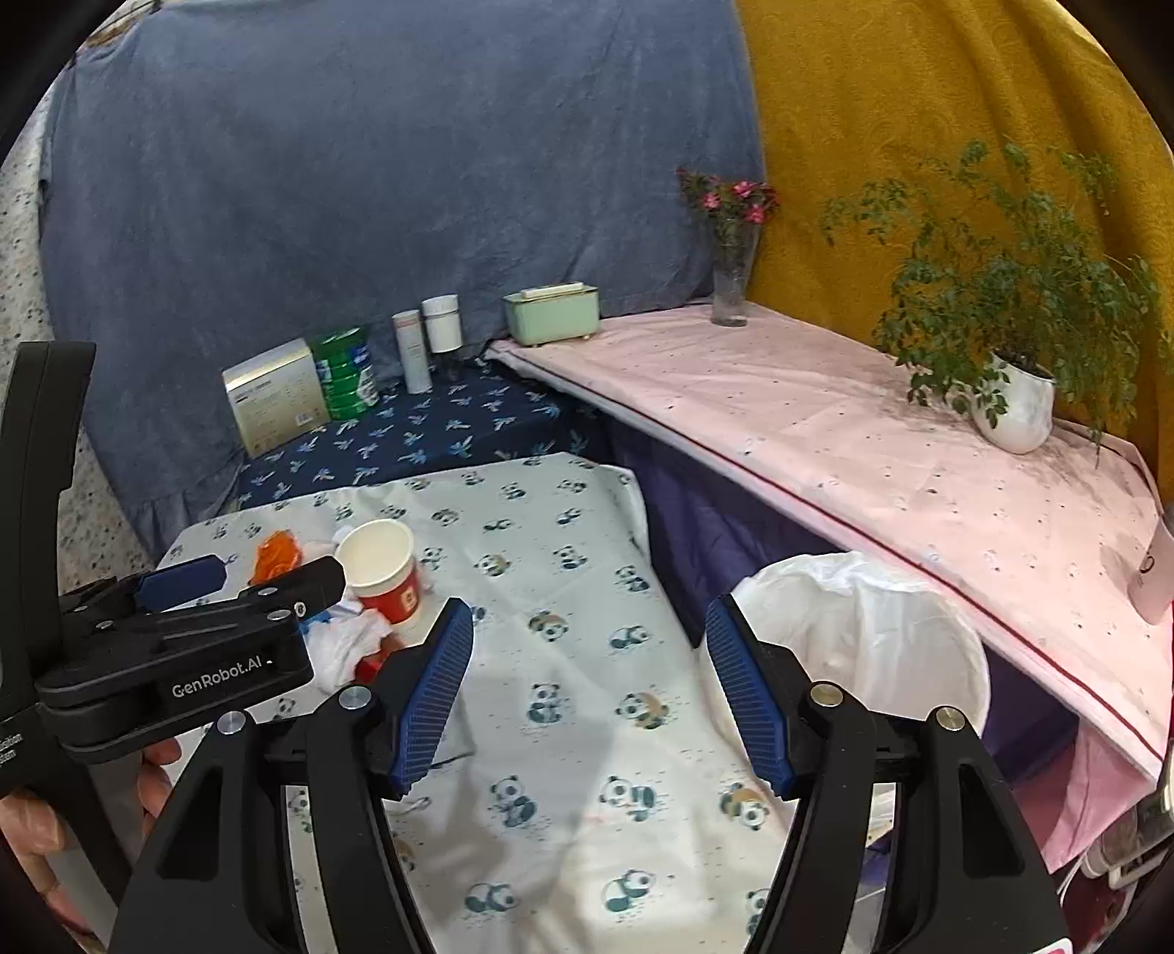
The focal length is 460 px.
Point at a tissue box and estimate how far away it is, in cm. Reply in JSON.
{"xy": [556, 312], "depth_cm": 90.9}
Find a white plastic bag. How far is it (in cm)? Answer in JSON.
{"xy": [866, 627], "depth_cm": 35.9}
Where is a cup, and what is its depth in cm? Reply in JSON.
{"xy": [376, 558], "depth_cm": 33.2}
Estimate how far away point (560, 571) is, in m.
0.43
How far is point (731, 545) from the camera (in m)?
0.79
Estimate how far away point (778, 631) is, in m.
0.42
